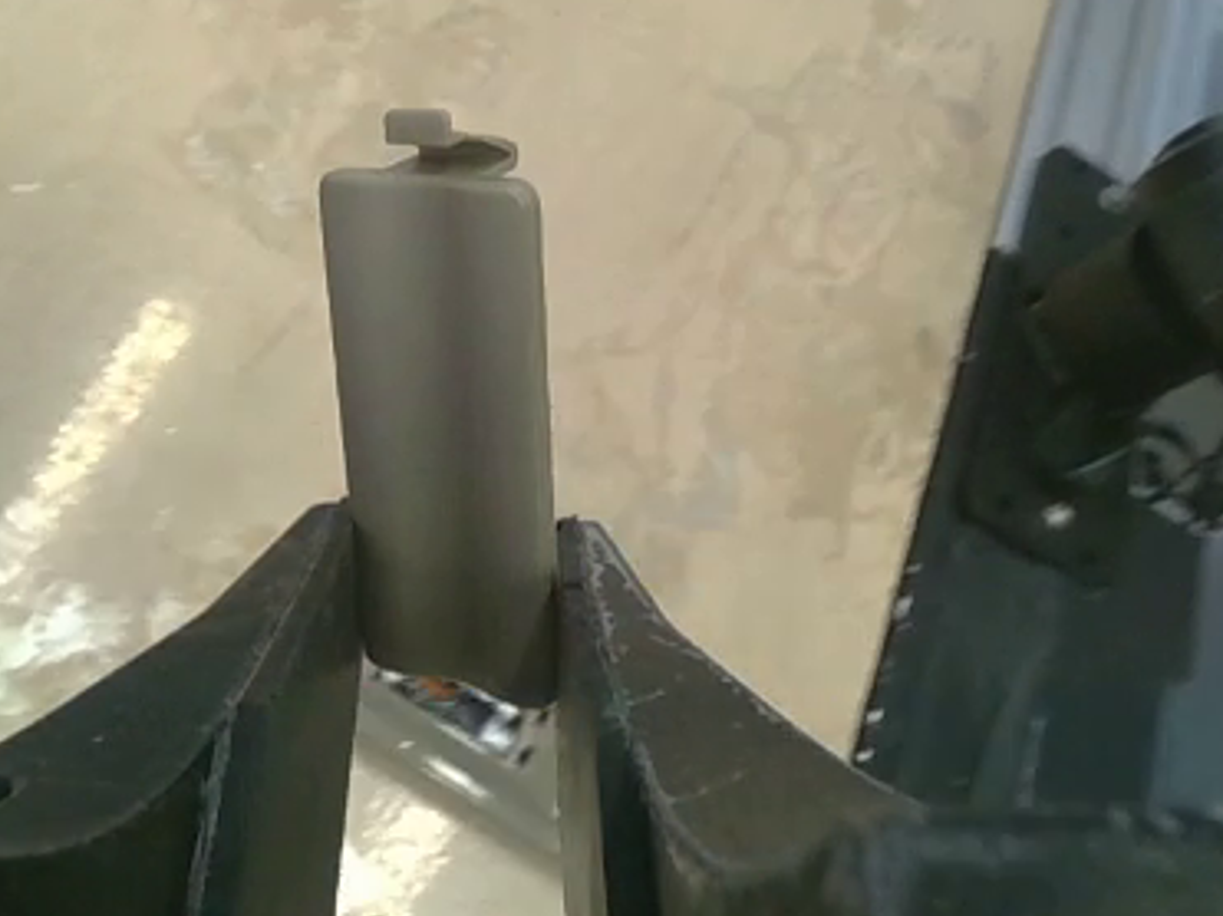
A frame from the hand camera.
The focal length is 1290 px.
longest extent of the small grey cover	5.8 cm
the small grey cover camera depth	12.3 cm
